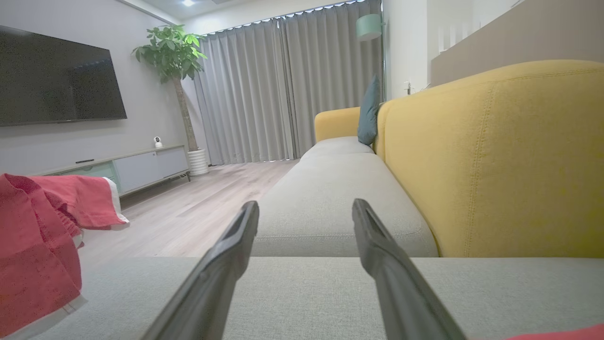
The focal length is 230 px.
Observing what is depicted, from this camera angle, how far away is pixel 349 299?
308mm

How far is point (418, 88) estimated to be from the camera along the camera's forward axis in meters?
1.754

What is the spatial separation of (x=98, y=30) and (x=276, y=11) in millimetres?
2202

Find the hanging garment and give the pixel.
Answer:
(32, 236)

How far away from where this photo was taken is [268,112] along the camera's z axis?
3719mm

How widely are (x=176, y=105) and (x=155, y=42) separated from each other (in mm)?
802

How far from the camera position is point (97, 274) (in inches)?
18.62

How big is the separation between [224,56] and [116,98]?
5.879ft

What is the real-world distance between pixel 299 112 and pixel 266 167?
105.5cm

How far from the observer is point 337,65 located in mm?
3363

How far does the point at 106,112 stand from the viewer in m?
2.317

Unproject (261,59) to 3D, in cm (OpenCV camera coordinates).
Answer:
(-63.2, -197.7, 351.8)

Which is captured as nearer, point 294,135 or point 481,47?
point 481,47

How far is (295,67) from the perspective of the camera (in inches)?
136.66

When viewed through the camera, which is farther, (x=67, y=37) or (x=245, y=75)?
(x=245, y=75)

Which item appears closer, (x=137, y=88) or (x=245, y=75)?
(x=137, y=88)

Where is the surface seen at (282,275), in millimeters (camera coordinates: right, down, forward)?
(-34, 143, 387)

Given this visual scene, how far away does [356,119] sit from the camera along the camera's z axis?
265.0 cm
